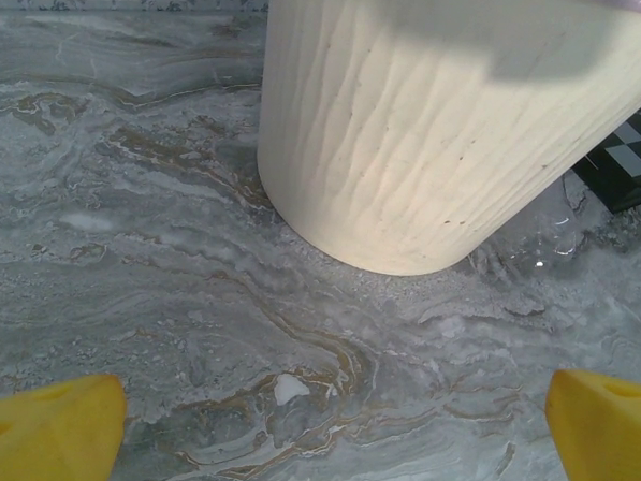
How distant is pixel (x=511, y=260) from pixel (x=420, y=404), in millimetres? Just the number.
166
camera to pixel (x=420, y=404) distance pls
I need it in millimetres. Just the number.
277
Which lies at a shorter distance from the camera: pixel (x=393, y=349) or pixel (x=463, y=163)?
pixel (x=463, y=163)
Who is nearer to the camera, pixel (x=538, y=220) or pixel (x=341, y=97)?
pixel (x=341, y=97)
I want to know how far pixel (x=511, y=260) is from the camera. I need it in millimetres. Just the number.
370
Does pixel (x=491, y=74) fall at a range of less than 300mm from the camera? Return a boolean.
True
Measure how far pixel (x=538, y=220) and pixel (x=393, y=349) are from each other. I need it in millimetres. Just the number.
220
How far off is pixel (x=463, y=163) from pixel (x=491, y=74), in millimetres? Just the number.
51
